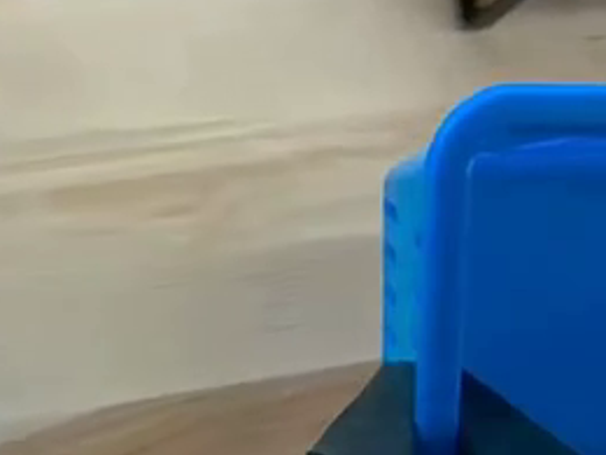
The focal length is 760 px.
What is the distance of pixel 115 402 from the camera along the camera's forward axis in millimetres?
243

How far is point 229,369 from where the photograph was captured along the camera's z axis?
25.2cm

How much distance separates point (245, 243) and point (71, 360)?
0.220ft

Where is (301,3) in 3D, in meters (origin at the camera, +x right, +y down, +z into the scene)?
(0.000, -0.081, 0.278)

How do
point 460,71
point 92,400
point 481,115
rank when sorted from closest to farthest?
point 481,115 < point 92,400 < point 460,71

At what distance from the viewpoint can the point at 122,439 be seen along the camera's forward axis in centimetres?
24.1

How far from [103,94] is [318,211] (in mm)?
81

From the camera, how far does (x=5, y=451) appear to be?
0.234 meters

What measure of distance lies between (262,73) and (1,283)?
0.111 m

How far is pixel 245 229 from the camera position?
261 mm

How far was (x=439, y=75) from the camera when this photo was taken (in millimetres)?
285

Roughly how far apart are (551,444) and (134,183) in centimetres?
20.1

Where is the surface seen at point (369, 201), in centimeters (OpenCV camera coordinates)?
(2.4, -0.9, 27.2)

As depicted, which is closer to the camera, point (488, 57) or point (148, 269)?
point (148, 269)

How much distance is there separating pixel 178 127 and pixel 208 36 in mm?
35

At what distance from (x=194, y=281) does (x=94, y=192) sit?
0.043m

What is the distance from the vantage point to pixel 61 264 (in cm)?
24.7

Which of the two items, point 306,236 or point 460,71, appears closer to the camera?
point 306,236

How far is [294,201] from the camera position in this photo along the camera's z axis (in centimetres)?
26.6

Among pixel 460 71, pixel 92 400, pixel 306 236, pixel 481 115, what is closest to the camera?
pixel 481 115

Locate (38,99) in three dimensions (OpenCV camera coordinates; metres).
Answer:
(-0.085, -0.041, 0.254)

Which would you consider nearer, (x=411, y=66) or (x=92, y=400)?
(x=92, y=400)

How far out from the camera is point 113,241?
251mm
